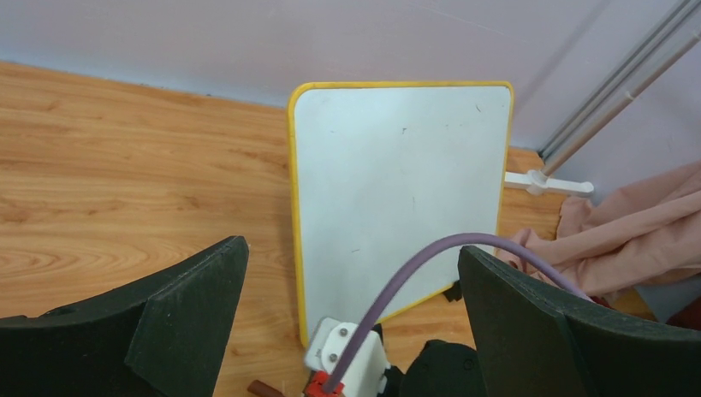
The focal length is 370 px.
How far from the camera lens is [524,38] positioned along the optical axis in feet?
2.394

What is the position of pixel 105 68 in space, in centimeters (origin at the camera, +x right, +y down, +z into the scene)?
(-39.8, -21.2, 60.0)

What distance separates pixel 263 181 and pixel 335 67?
0.892ft

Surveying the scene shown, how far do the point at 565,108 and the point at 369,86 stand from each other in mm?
756

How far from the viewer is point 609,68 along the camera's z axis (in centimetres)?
83.5

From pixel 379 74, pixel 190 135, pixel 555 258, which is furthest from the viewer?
pixel 379 74

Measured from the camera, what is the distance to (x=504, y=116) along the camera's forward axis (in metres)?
0.506

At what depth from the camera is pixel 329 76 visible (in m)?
0.702

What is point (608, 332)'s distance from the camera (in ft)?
0.206

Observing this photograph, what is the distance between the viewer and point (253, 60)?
64.6 cm

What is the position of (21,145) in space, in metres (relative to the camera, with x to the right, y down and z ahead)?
(-0.414, -0.067, 0.464)

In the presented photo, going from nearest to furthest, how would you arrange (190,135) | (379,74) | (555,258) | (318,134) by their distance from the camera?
(318,134) → (555,258) → (190,135) → (379,74)

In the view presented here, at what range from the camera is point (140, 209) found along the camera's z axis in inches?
18.27

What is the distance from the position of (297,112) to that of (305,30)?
375 mm

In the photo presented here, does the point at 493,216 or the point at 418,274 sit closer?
the point at 418,274

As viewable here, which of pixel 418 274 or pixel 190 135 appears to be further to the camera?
pixel 190 135

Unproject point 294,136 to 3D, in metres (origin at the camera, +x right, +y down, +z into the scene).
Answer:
(-0.048, -0.054, 0.321)

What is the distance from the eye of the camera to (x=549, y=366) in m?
0.079

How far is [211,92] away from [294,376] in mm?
514

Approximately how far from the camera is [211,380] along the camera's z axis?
11.5 cm

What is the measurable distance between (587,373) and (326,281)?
325mm

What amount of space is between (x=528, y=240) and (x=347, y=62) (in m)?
0.443

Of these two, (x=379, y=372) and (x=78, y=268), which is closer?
(x=379, y=372)
